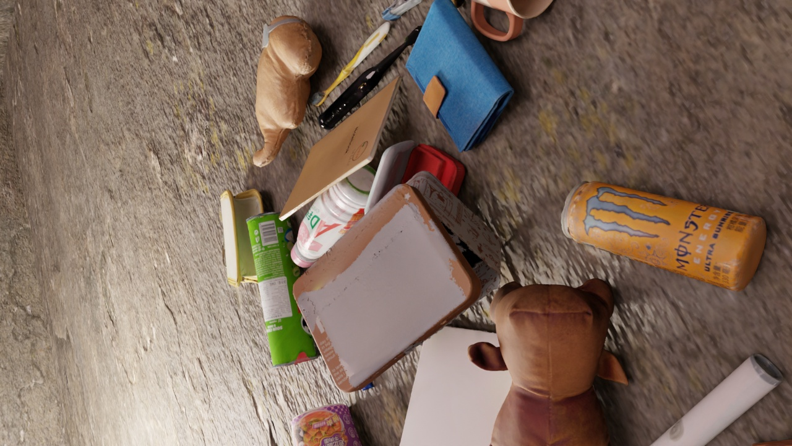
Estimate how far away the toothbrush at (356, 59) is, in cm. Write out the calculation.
Edge pixels: (390, 23), (312, 105)
True size across the line of sight ≈ 15.6 cm
Size in the image = √((390 − 312)² + (105 − 23)²) = 113 px
Focal length ≈ 570 px
Depth = focal length × true size ÷ size in the image = 570 × 15.6 ÷ 113 = 78.7 cm
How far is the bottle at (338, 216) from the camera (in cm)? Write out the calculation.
Edge pixels: (291, 253), (375, 171)
True size across the line of sight ≈ 16.3 cm
Size in the image = √((375 − 291)² + (253 − 171)²) = 117 px
Depth = focal length × true size ÷ size in the image = 570 × 16.3 ÷ 117 = 79.4 cm
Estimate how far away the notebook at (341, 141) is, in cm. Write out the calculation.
Edge pixels: (399, 77), (281, 219)
True size across the line of sight ≈ 24.2 cm
Size in the image = √((399 − 281)² + (219 − 77)²) = 185 px
Depth = focal length × true size ÷ size in the image = 570 × 24.2 ÷ 185 = 74.6 cm
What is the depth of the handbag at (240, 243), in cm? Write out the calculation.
Edge pixels: (242, 191), (246, 282)
True size across the line of sight ≈ 16.0 cm
Size in the image = √((246 − 242)² + (282 − 191)²) = 91 px
Depth = focal length × true size ÷ size in the image = 570 × 16.0 ÷ 91 = 100.2 cm
